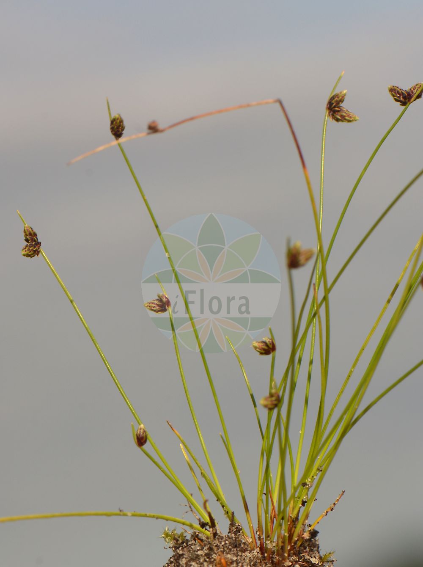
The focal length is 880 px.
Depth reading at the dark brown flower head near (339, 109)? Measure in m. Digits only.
0.143
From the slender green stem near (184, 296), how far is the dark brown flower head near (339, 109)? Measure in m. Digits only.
0.040
